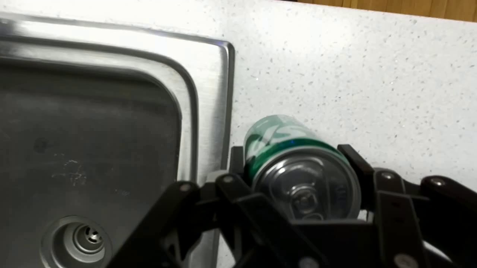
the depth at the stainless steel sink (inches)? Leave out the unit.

15.8

